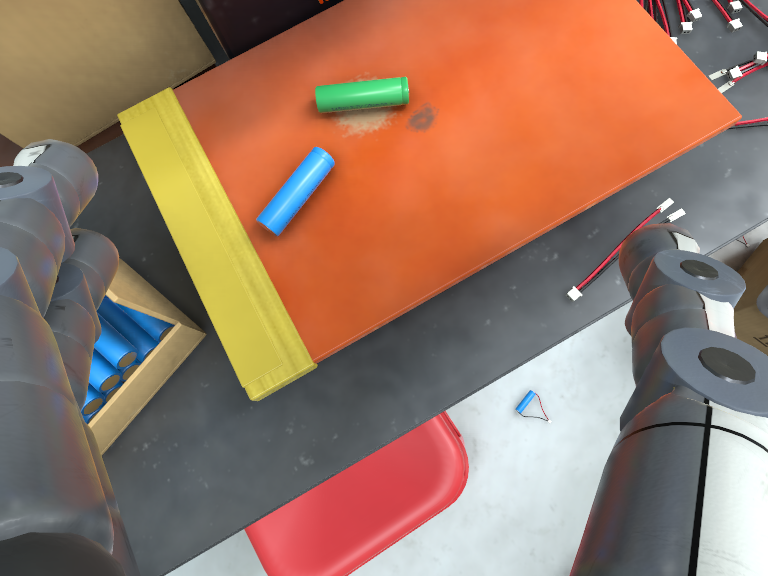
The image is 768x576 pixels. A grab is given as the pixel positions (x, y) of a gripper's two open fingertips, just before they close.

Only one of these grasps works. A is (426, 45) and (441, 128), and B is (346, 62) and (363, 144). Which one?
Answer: B

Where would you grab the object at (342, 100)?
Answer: [[361, 76], [365, 128]]

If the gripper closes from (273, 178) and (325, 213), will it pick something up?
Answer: Yes

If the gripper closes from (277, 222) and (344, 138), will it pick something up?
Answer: No

